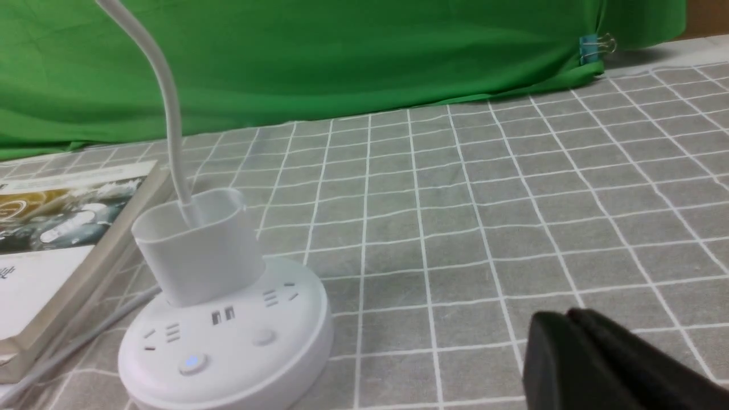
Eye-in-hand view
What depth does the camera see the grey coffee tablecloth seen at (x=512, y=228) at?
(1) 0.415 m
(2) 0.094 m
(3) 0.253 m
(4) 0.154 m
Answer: (1) 0.415 m
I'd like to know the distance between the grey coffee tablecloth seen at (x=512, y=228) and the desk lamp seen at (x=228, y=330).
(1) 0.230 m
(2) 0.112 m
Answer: (1) 0.230 m
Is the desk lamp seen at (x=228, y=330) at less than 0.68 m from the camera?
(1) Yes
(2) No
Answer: (1) Yes
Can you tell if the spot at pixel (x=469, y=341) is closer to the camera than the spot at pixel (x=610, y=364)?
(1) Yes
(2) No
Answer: (2) No
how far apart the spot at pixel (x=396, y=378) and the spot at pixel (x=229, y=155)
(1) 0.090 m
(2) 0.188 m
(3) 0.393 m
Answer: (3) 0.393 m
